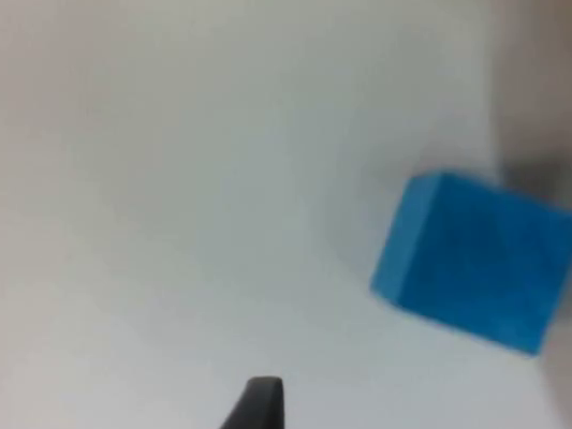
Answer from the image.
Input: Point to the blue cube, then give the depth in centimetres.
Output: x=479, y=259, 20.9 cm
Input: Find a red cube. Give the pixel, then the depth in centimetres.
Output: This photo doesn't show any red cube.
